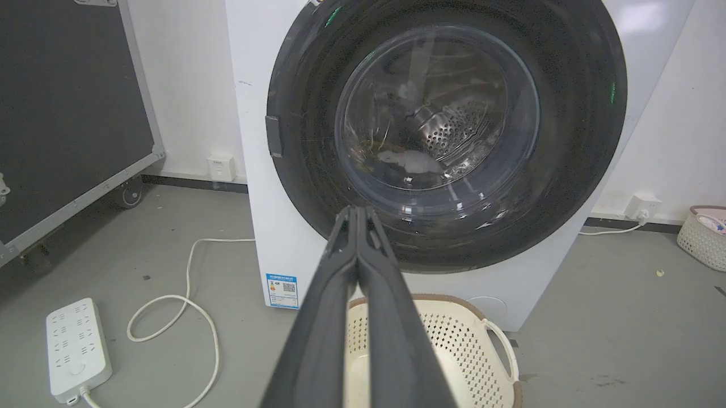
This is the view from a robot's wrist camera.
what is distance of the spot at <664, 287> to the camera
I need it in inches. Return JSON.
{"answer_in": 32.8}
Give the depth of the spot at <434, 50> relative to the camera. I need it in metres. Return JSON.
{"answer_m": 0.383}
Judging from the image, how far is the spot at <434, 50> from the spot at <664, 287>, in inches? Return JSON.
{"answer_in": 43.2}
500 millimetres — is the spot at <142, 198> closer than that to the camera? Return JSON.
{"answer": false}
